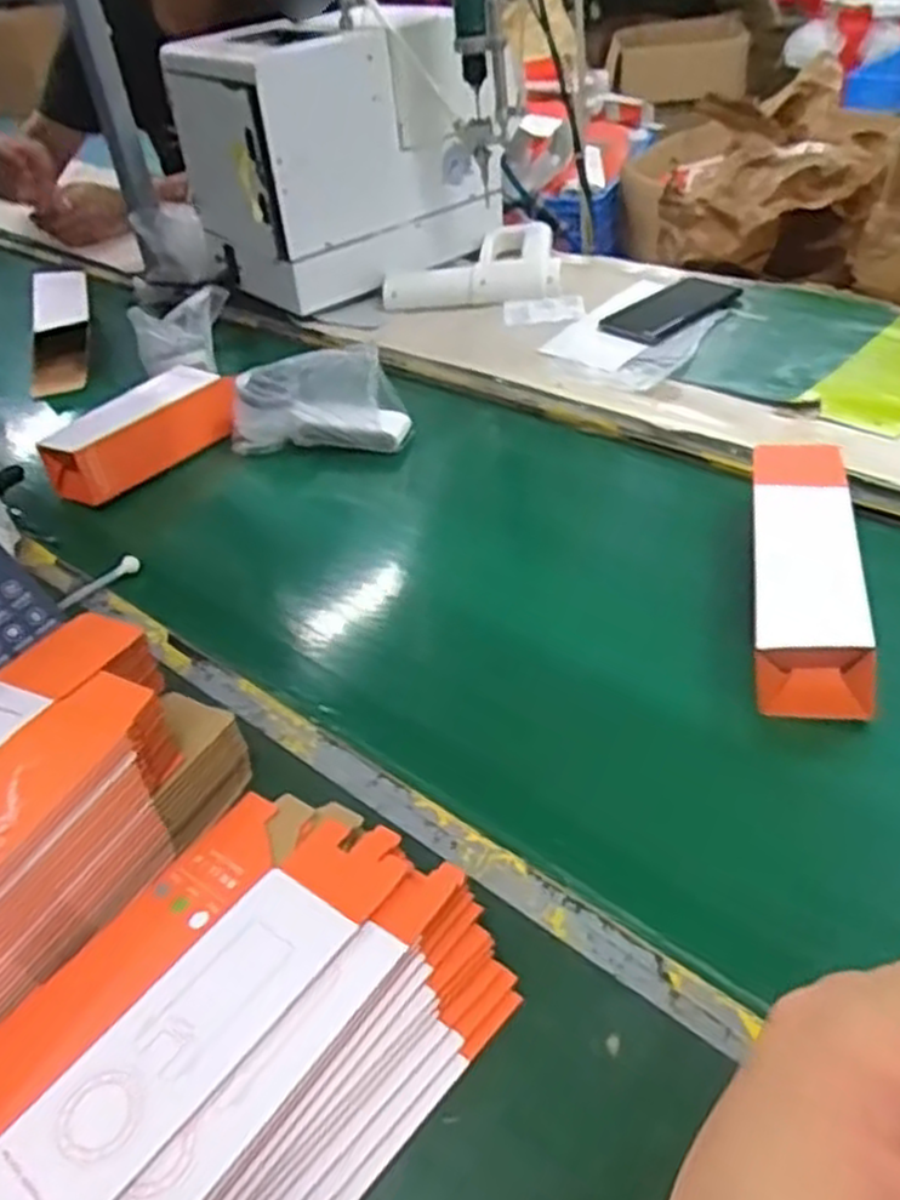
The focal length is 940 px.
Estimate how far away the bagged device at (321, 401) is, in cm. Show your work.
Opposite edges: (232, 423), (412, 422)
True size across the view ≈ 16.8 cm
Size in pixels = √((412 − 232)² + (423 − 422)²) = 180 px
Distance from the camera = focal length × true size ÷ size in pixels = 940 × 16.8 ÷ 180 = 87.7 cm
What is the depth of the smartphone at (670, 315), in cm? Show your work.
Opposite edges: (599, 329), (741, 288)
True size across the view ≈ 15.9 cm
Size in pixels = √((741 − 599)² + (329 − 288)²) = 148 px
Distance from the camera = focal length × true size ÷ size in pixels = 940 × 15.9 ÷ 148 = 101.0 cm
